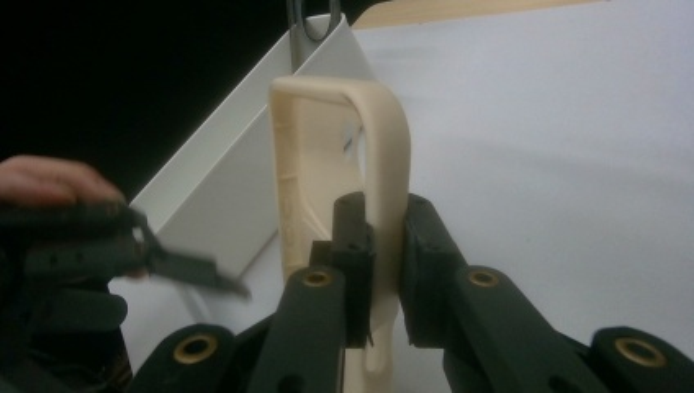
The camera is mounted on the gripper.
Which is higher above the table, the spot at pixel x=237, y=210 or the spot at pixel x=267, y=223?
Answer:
the spot at pixel x=237, y=210
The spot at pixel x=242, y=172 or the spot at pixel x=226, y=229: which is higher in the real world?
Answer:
the spot at pixel x=242, y=172
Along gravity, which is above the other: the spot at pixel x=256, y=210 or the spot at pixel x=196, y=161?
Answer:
the spot at pixel x=196, y=161
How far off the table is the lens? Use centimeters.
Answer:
around 20.7 centimeters
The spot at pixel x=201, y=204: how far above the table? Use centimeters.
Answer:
around 8.0 centimeters
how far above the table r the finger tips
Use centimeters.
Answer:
around 12.7 centimeters
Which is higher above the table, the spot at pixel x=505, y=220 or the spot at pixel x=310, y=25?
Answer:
the spot at pixel x=310, y=25
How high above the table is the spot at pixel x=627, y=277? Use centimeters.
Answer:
around 0.0 centimeters
